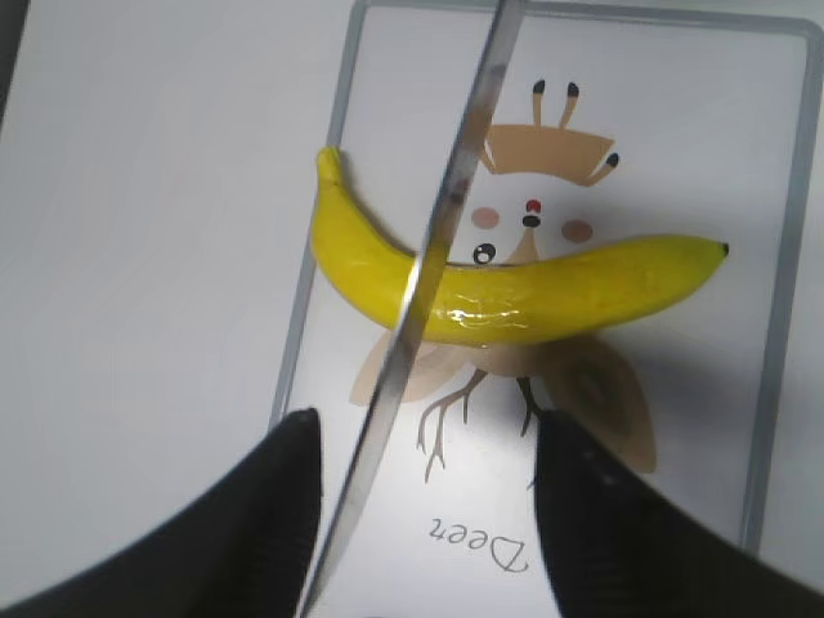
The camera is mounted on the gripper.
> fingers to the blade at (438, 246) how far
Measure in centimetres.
The Euclidean distance from the gripper fingertips to the blade at (438, 246) is 18.6 cm.
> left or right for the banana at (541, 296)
To bring the tool in line with the banana at (541, 296), nudge it right.
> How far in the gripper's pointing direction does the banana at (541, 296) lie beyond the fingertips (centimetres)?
Only counting the approach direction, the banana at (541, 296) is forward of the fingertip plane by 13.7 cm.
